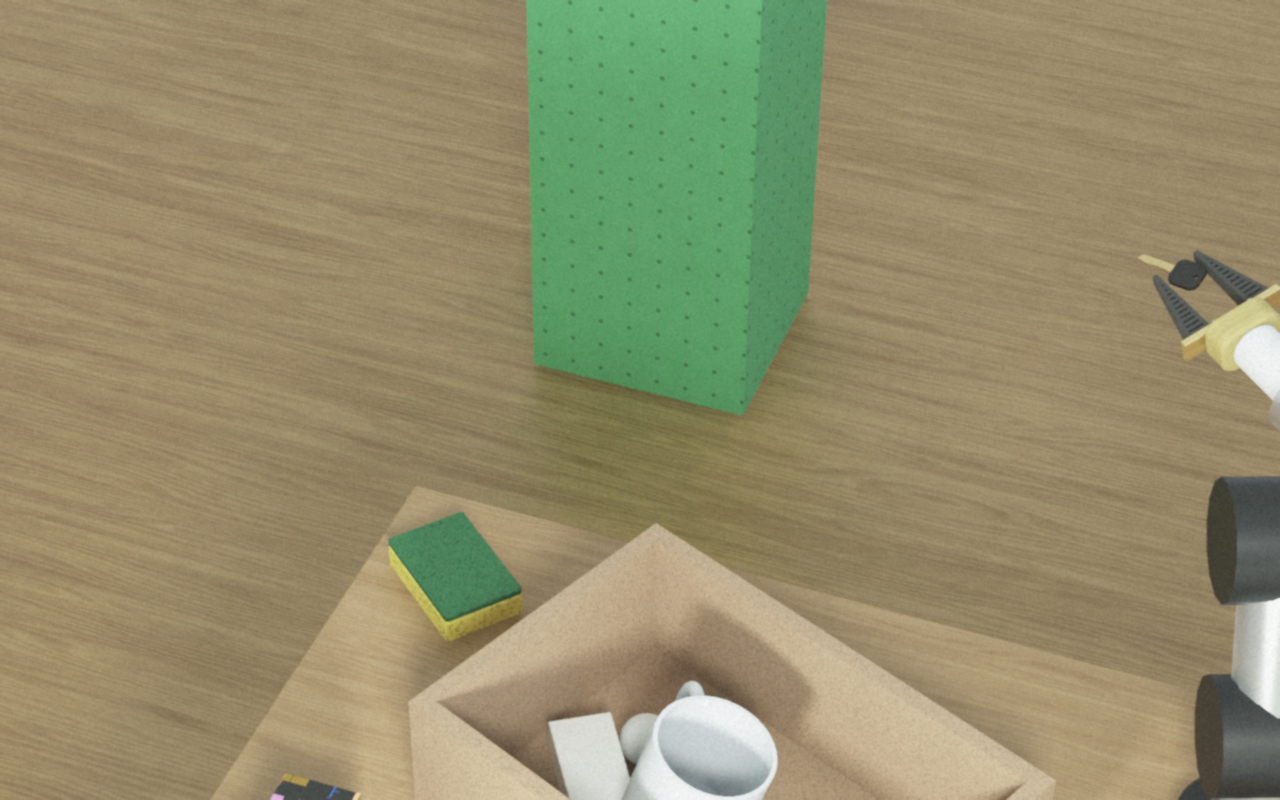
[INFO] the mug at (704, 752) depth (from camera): 6.4 ft
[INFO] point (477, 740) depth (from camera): 6.2 ft
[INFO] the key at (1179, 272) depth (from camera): 7.2 ft
